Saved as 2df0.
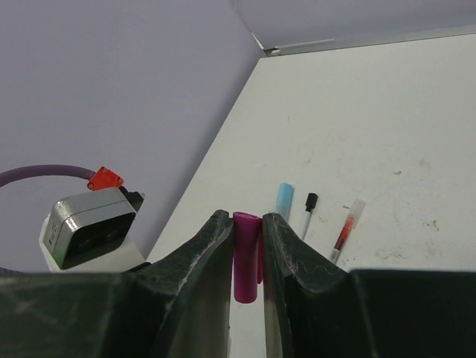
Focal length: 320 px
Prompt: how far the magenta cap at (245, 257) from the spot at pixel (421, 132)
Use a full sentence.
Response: The distance separating the magenta cap at (245, 257) and the spot at pixel (421, 132) is roughly 453 mm.

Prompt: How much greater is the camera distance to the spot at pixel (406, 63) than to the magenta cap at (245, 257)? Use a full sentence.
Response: The spot at pixel (406, 63) sits deeper in the scene than the magenta cap at (245, 257), by 422 mm.

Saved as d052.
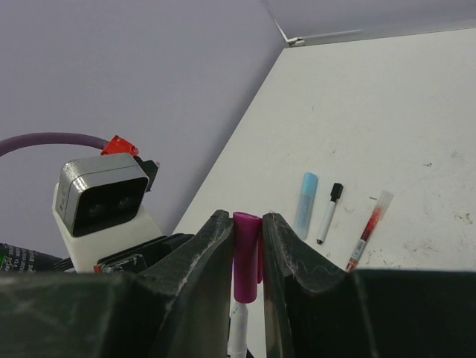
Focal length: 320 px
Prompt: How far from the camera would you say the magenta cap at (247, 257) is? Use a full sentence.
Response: Seen from the camera, the magenta cap at (247, 257) lies at a depth of 132 mm.

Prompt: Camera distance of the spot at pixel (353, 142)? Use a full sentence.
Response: The estimated depth of the spot at pixel (353, 142) from the camera is 560 mm.

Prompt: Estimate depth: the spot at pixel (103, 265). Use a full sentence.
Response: Relative to the camera, the spot at pixel (103, 265) sits at a depth of 181 mm.

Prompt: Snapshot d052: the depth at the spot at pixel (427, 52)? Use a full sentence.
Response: From where the picture was taken, the spot at pixel (427, 52) is about 565 mm away.

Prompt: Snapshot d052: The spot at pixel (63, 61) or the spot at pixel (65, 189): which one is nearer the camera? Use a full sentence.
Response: Between the spot at pixel (63, 61) and the spot at pixel (65, 189), the one that comes first in depth is the spot at pixel (65, 189).

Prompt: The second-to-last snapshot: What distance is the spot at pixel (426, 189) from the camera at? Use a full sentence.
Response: The z-distance from the camera to the spot at pixel (426, 189) is 438 mm.

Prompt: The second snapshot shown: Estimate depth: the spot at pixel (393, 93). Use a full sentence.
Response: The depth of the spot at pixel (393, 93) is 564 mm.

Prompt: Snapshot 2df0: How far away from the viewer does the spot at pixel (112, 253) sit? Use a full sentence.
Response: The z-distance from the camera to the spot at pixel (112, 253) is 225 mm.

